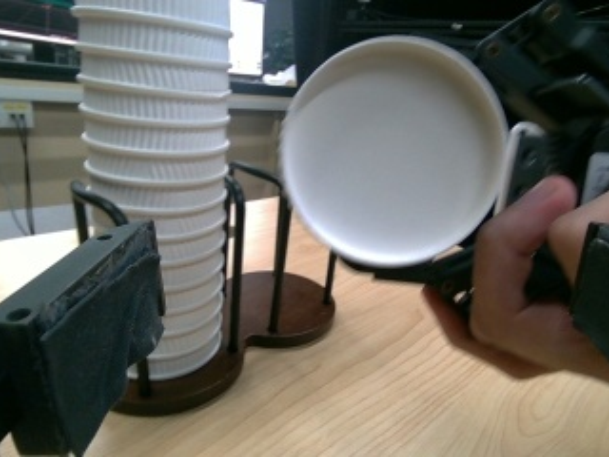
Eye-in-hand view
Along the camera's viewing axis, the spot at pixel (354, 400) is 273 millimetres out.
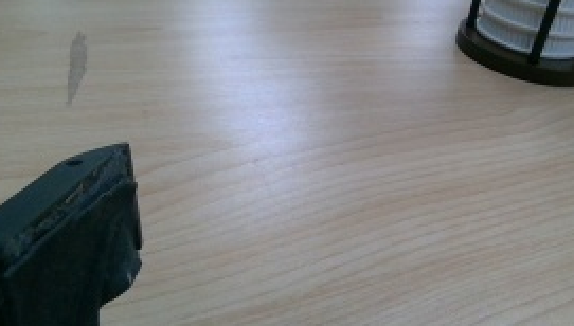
Along the camera's viewing axis, the spot at pixel (214, 11) is 354 millimetres out.
